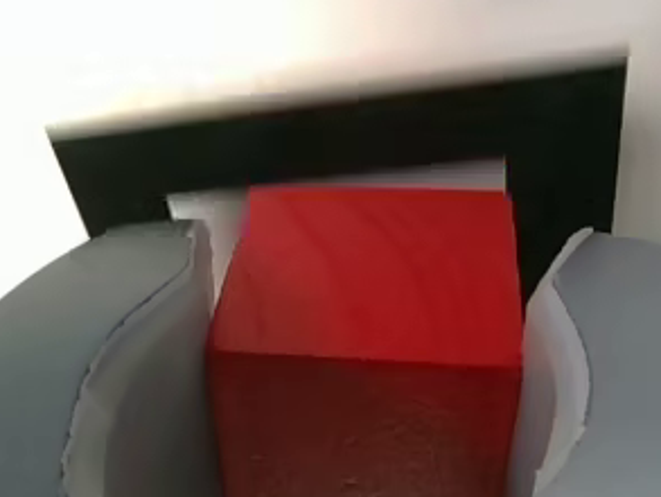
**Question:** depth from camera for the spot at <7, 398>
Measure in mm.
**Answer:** 83

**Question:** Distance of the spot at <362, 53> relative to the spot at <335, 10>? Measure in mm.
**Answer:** 9

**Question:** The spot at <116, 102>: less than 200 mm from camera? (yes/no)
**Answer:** yes

